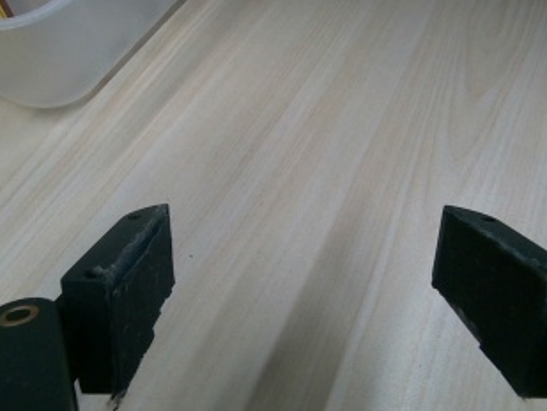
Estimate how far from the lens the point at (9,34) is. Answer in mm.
120 millimetres
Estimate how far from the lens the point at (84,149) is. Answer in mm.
160 millimetres
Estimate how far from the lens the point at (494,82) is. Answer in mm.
202 millimetres
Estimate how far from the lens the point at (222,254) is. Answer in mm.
147 millimetres
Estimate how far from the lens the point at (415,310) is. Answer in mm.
144 millimetres
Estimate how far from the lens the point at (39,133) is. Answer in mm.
162 millimetres
